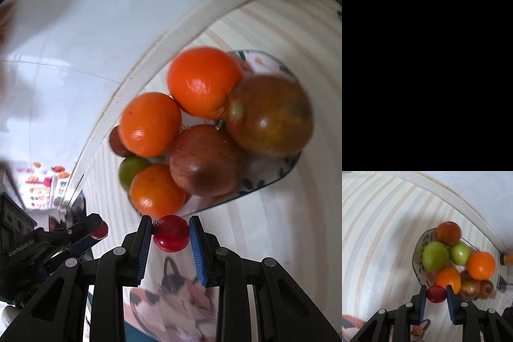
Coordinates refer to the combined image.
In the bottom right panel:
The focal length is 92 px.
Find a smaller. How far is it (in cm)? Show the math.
Location: (459, 253)
Opposite edges: (454, 245), (466, 263)
Span in pixels = √((466 - 454)² + (263 - 245)²) = 22 px
Actual span ≈ 4.9 cm
Depth = focal length · actual span / span in pixels = 92 · 4.9 / 22 = 20.5 cm
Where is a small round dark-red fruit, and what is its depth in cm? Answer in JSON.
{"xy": [436, 294], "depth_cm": 10.8}
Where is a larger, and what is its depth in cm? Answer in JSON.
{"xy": [435, 256], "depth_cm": 16.4}
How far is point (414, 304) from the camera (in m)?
0.079
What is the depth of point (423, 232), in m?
0.214
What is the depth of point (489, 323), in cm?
5.0
